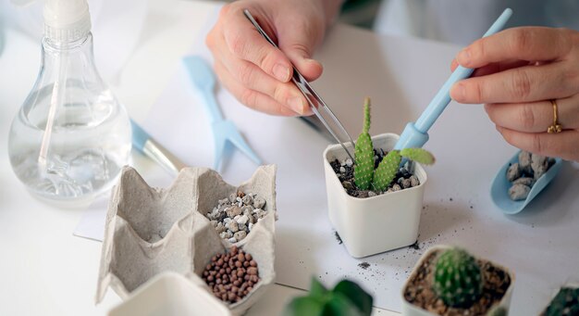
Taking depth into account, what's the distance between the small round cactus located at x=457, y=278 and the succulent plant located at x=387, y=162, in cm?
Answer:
11.7 centimeters
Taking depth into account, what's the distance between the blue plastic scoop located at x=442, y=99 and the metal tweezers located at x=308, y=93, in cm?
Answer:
10.9 centimeters
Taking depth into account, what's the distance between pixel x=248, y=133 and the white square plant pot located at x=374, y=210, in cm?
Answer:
17.1 centimeters
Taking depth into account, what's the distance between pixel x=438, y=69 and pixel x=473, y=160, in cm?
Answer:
11.8 centimeters
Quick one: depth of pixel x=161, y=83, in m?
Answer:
0.892 meters
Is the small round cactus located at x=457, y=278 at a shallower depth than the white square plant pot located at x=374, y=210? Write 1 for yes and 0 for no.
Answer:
1
